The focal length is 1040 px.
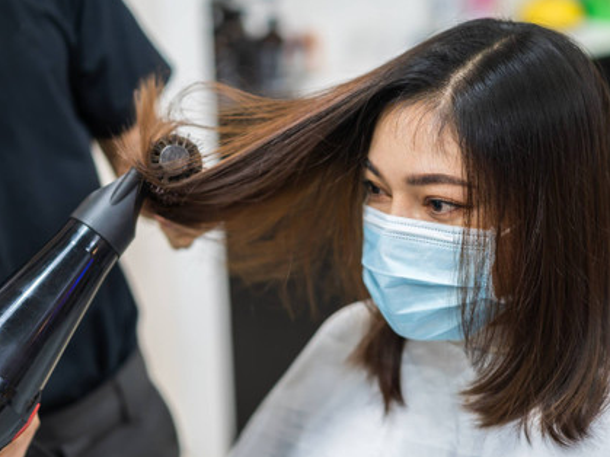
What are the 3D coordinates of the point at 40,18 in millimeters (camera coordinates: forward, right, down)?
(1256, -317, -252)

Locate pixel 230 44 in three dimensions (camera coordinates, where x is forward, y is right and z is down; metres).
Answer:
(2.52, -0.18, -0.44)

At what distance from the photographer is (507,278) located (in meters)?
1.04

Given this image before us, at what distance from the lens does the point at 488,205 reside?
1.01m

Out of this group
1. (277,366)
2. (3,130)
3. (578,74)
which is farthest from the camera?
(277,366)

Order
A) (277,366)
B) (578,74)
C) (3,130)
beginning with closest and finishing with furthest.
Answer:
(578,74) → (3,130) → (277,366)

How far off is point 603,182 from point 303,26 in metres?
1.91

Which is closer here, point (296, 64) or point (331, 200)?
point (331, 200)

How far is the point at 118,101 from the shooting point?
1.35 metres

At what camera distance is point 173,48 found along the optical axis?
2188 millimetres

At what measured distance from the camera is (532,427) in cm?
107

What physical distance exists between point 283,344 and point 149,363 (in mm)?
426

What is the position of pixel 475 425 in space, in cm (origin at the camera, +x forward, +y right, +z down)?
(114, 19, 22)

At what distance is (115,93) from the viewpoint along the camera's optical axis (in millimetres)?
1346

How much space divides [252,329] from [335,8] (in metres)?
0.96

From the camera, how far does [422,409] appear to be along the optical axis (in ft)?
4.00

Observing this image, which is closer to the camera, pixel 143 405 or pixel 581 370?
pixel 581 370

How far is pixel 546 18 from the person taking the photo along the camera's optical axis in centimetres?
312

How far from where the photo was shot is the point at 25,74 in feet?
4.06

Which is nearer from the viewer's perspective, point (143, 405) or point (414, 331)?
point (414, 331)

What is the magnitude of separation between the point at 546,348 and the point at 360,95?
1.06ft

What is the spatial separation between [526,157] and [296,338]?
5.56 feet

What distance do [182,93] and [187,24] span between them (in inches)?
40.8
